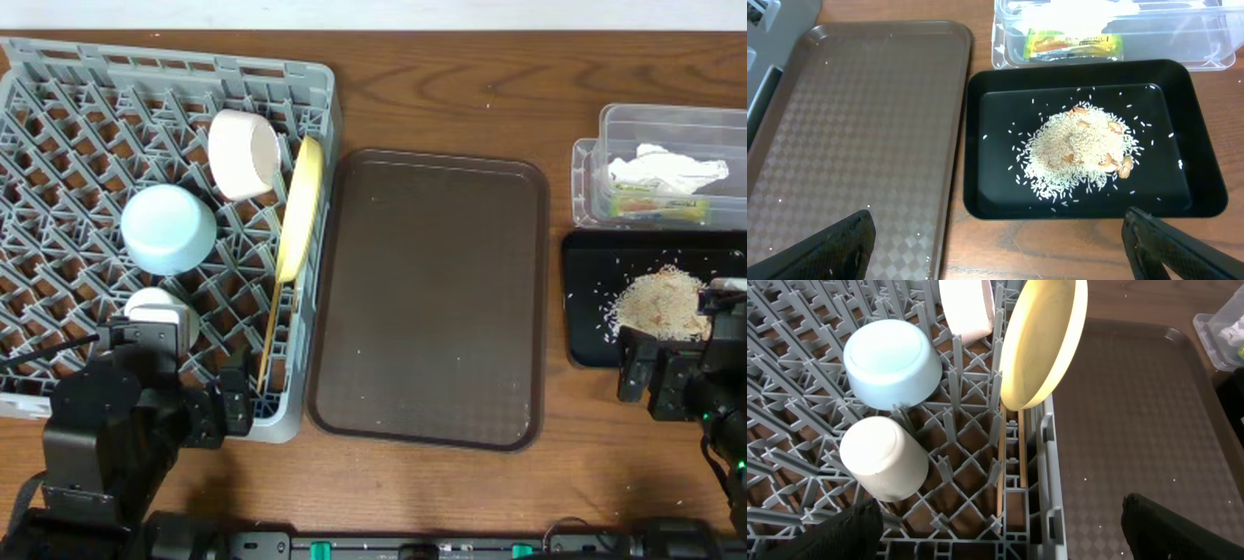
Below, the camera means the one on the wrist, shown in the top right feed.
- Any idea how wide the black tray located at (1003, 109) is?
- Around 18.8 cm.
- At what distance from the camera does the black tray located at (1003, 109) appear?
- Around 35.1 cm.
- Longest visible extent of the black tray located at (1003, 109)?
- Around 27.2 cm.
